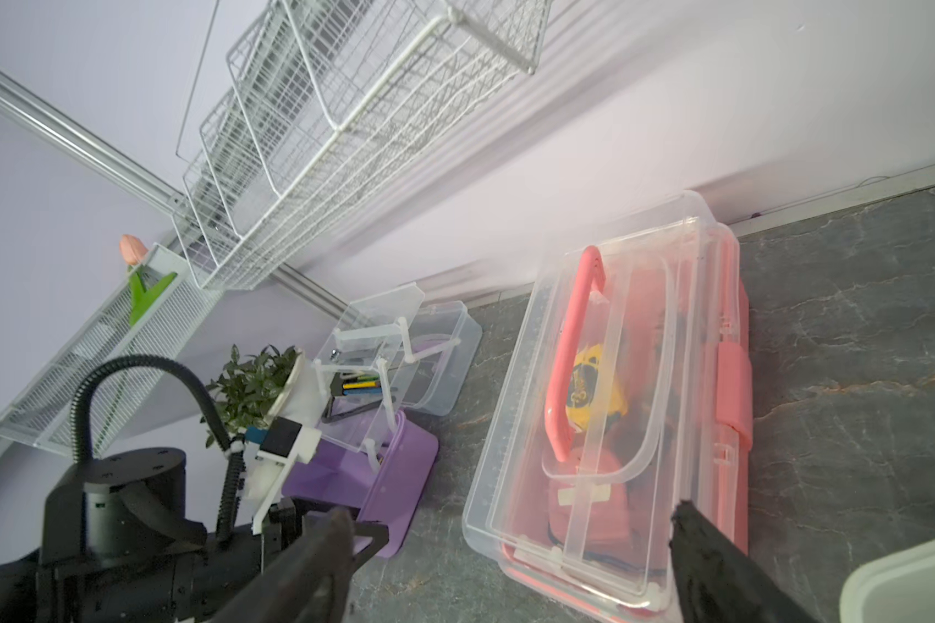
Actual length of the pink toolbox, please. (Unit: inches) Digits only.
10.1
